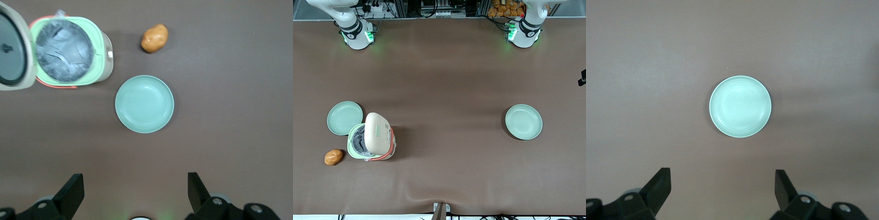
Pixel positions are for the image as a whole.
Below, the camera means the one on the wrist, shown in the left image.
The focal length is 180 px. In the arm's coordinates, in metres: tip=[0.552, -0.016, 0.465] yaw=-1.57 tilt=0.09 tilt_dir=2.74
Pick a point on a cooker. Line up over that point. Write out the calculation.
Cooker: at (69, 51)
Spot straight below the gripper: (151, 97)
Offset right in the image ≈ -0.184 m
Offset up in the image ≈ 0.136 m
Image right, in the arm's axes = (cos(yaw), sin(yaw)) = (cos(-1.57), sin(-1.57)) = (0.001, -1.000)
Image up, in the arm's axes = (-sin(yaw), cos(yaw)) = (1.000, 0.001)
Move = offset right · image right + offset up · image up = -0.184 · (0.001, -1.000) + 0.136 · (1.000, 0.001) = (0.136, 0.184) m
Target = tip + move = (0.552, -0.016) + (0.136, 0.184) = (0.688, 0.168) m
Length of the move = √(0.136² + 0.184²) = 0.229 m
Lined up already (within 0.02 m)? 0.229 ≥ 0.02, so no
